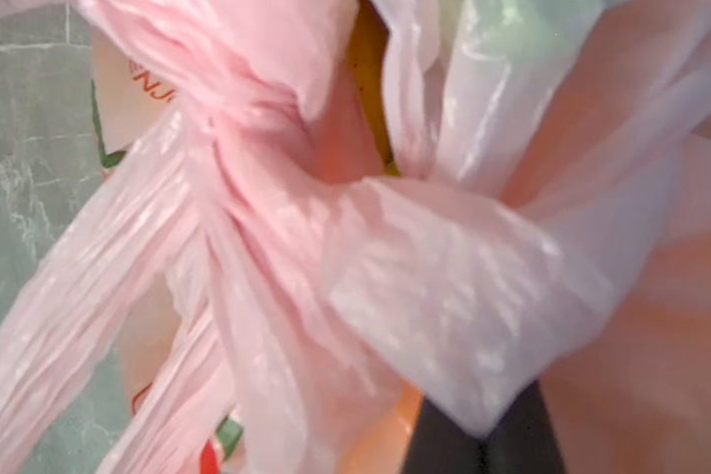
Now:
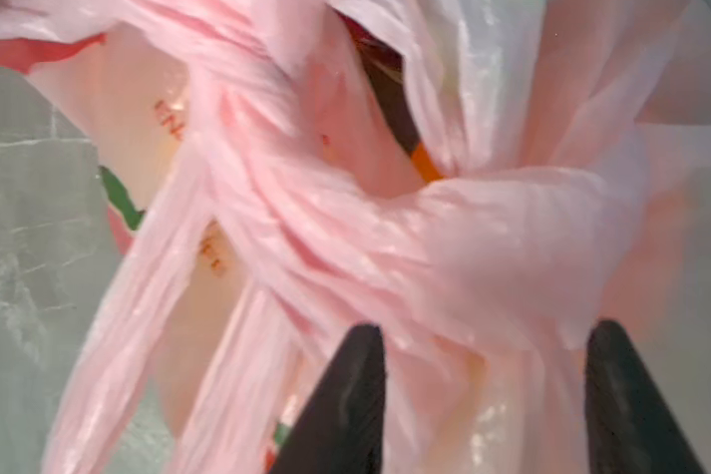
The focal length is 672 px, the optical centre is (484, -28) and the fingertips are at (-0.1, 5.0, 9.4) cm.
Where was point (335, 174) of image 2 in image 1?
[278, 197]
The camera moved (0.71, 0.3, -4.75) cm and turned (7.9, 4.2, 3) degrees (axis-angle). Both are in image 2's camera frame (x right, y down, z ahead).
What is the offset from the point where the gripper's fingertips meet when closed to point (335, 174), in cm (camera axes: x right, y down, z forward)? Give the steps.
Match in image 1: (278, 197)
Lens distortion: small
Corrected for the turn = (278, 197) rotated by (-7.9, -4.2, -3) degrees = (224, 326)
Shift in y = 326 - 174 = 152 px
Pixels from centre = 326 - (-28) = 354 px
Depth = (focal length * move down - pixels from centre * move ahead) / shift = (672 * 0.3 - 354 * (-4.75)) / 152 = (201.6 - (-1681.5)) / 152 = 1883.1 / 152 = 12.4 cm
Right of the camera: about -2.8 cm
Down from the camera: about 3.5 cm
Offset = (right, down, depth) - fingertips = (-2.8, 3.5, 12.4) - (-0.1, 5.0, 9.4) = (-2.7, -1.5, 3.0) cm
If I closed now, would that point be between the fingertips? no
